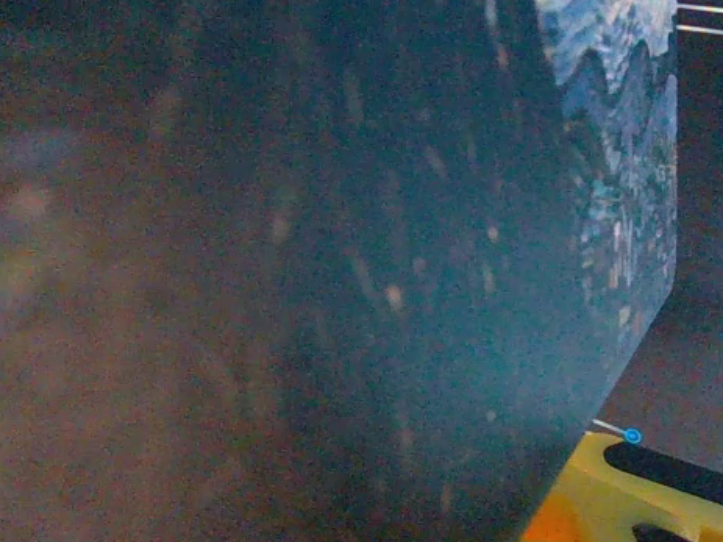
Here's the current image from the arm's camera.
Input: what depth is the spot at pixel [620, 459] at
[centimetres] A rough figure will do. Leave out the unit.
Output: 10
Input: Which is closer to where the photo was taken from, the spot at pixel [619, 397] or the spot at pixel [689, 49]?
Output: spot at pixel [689, 49]
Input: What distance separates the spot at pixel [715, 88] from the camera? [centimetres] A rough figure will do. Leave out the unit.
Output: 53
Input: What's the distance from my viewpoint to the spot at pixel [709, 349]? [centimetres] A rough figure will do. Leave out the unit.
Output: 59
